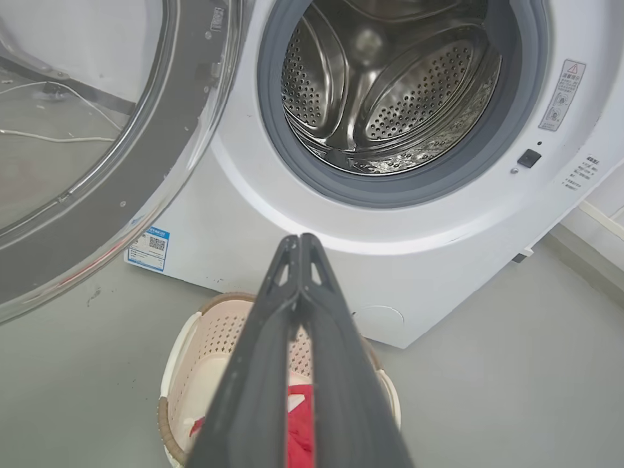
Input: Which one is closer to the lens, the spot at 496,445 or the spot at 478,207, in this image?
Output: the spot at 478,207
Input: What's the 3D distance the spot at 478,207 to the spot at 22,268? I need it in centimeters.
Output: about 54.2 cm
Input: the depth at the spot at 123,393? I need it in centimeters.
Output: about 47.5 cm
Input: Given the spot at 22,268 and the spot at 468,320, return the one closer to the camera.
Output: the spot at 22,268
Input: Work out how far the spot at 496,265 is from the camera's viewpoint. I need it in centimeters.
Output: about 53.2 cm
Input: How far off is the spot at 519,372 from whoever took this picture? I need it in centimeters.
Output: about 84.9 cm
